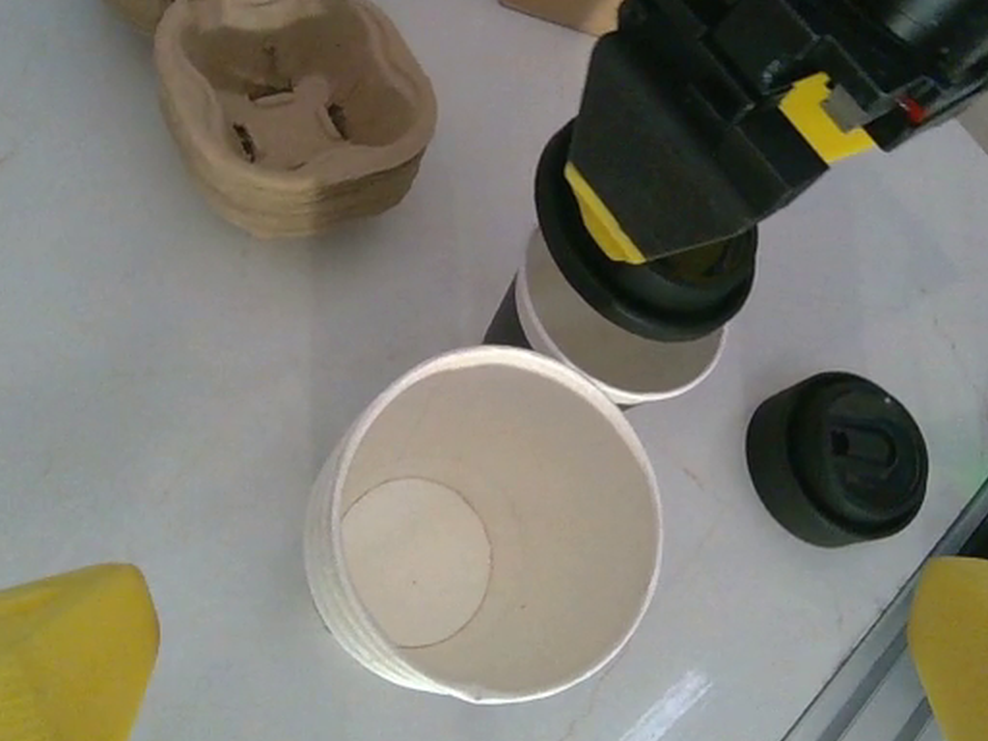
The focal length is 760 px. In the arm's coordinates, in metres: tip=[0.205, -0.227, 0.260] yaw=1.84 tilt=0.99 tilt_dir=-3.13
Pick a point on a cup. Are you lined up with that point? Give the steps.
Cup: at (460, 471)
Where the gripper would land, going straight down: (387, 656)
Offset right in the picture ≈ 0.039 m
Offset up in the picture ≈ 0.071 m
Picture right, in the arm's axes = (cos(yaw), sin(yaw)) = (cos(1.84), sin(1.84)) = (-0.266, 0.964)
Picture up, in the arm's axes = (-sin(yaw), cos(yaw)) = (-0.964, -0.266)
Move = offset right × picture right + offset up × picture up = 0.039 × (-0.266, 0.964) + 0.071 × (-0.964, -0.266) = (-0.079, 0.019) m
Target = tip + move = (0.205, -0.227) + (-0.079, 0.019) = (0.126, -0.208) m
Distance to move = √((-0.079)² + 0.019²) = 0.081 m
Lined up (within 0.02 m)? 0.081 ≥ 0.02, so no
